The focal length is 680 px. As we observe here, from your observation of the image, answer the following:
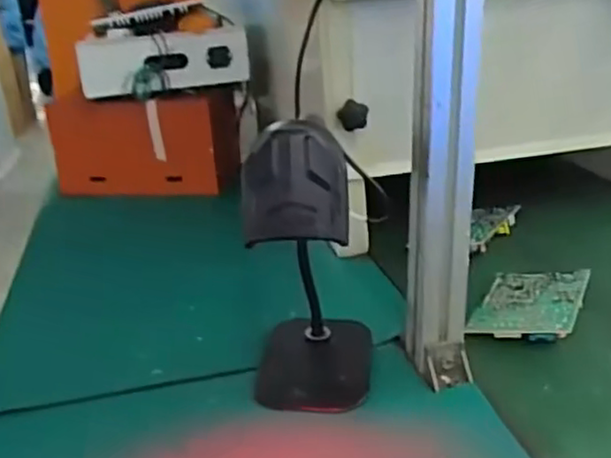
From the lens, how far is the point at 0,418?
1.968 feet

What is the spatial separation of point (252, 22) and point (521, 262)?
726 millimetres

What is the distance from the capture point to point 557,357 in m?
0.63

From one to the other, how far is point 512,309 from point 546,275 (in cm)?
8.3

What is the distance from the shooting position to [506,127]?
3.173ft

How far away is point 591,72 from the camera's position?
91.4 centimetres

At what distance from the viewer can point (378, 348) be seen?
0.66m

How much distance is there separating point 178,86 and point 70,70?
0.612 ft

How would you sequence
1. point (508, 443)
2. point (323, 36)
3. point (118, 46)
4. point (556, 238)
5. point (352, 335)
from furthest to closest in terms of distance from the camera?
point (118, 46) → point (556, 238) → point (323, 36) → point (352, 335) → point (508, 443)

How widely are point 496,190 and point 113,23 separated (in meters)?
0.64

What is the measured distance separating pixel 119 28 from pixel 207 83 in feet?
0.52

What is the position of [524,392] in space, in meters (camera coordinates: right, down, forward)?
(0.187, 0.139, 0.582)

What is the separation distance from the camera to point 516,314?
0.67 metres

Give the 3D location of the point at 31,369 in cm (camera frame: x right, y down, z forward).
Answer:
(-26.0, 13.3, 64.1)

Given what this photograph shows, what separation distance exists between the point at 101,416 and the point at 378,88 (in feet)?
1.52

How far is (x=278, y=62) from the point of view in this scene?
3.493ft

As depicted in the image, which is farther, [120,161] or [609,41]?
[120,161]

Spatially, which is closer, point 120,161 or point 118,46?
point 118,46

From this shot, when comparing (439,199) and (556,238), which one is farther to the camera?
(556,238)

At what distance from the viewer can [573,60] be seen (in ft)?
3.01

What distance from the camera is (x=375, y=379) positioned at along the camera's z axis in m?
0.62

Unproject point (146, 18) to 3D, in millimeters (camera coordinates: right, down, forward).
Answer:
(-251, -332, 1066)

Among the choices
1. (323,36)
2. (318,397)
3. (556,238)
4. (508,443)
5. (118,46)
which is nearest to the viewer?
(508,443)
